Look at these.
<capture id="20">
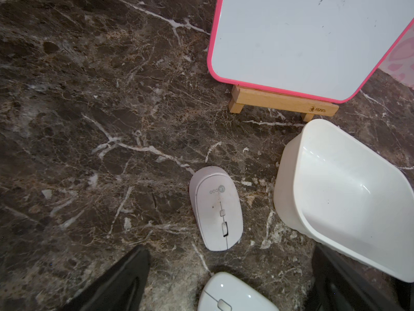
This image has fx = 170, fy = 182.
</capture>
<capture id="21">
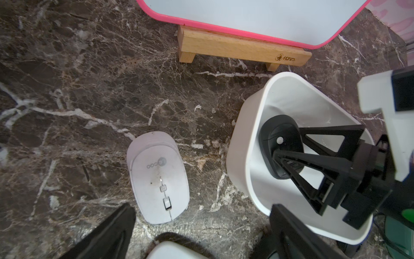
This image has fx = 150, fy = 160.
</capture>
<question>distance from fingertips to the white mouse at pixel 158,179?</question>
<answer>7.2 centimetres</answer>
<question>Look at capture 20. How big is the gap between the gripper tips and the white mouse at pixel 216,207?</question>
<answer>11.3 centimetres</answer>
